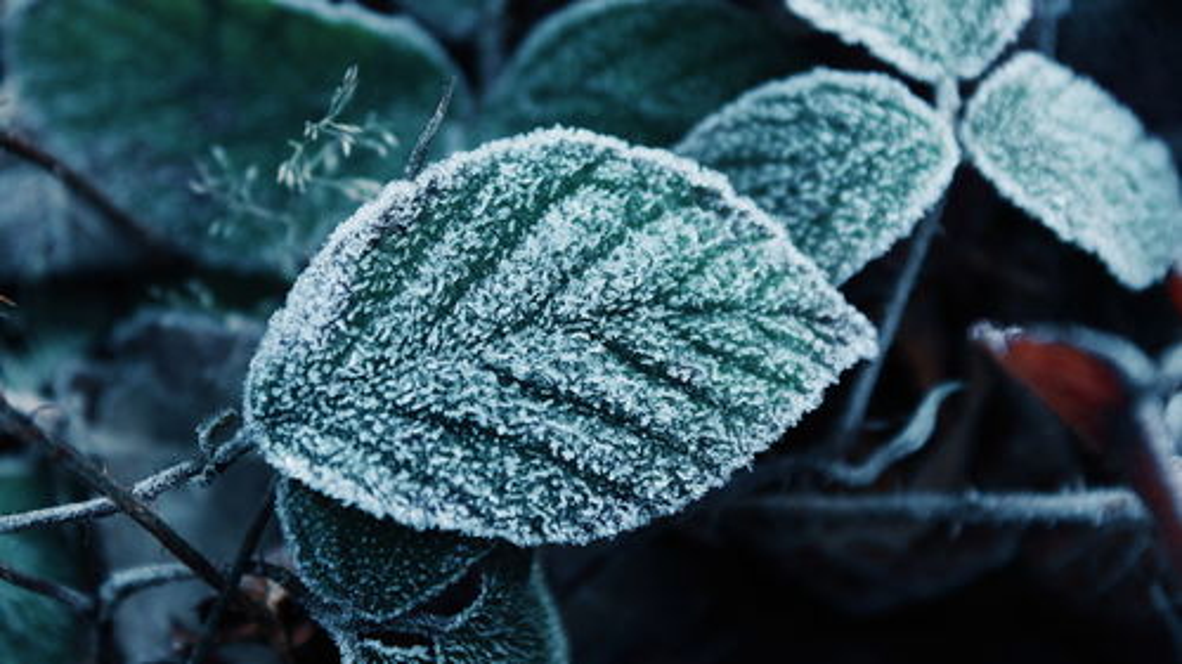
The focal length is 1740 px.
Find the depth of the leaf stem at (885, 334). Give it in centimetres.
Estimated at 19.6 cm.

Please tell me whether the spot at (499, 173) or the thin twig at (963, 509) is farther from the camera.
Farther: the thin twig at (963, 509)

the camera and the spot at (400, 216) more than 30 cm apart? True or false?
false

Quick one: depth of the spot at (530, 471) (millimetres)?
Around 169 mm.

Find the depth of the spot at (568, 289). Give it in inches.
The depth is 6.7 in.

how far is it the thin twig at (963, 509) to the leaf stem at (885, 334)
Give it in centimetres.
I get 2.3 cm.

